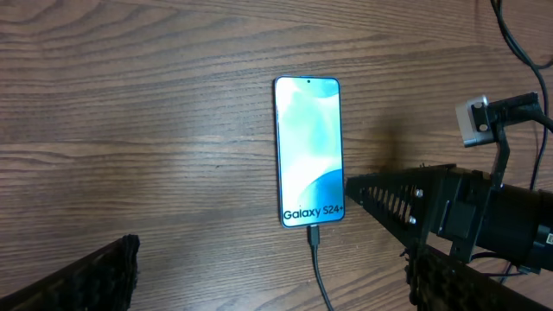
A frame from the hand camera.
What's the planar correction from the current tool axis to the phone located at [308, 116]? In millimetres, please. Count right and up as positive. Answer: +33, -20
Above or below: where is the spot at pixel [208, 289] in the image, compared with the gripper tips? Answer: below
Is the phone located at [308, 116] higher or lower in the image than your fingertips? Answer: higher
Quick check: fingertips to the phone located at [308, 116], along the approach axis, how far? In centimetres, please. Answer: 21.4
